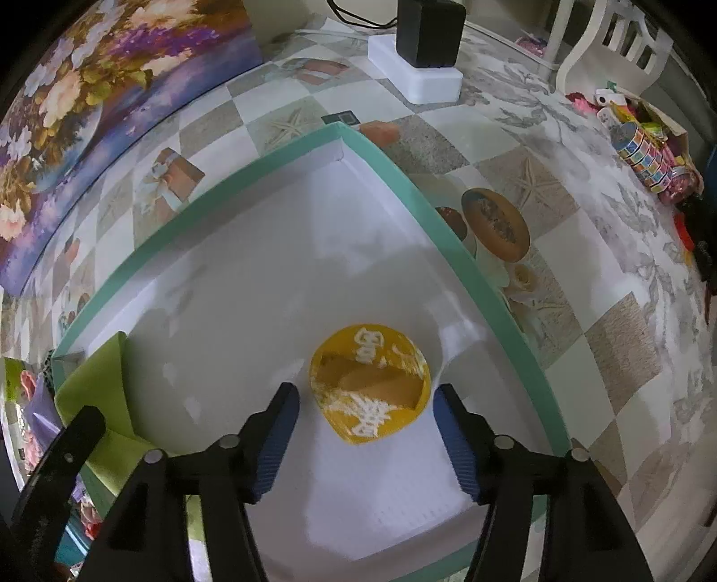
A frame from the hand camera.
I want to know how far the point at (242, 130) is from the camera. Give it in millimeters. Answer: 174 millimeters from the camera.
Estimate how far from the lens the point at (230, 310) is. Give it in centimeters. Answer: Its depth is about 14.0 centimeters.
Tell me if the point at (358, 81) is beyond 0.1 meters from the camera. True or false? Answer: True.
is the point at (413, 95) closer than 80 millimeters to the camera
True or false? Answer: False.
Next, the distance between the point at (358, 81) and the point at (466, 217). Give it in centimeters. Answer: Somewhere around 17.1 centimeters.
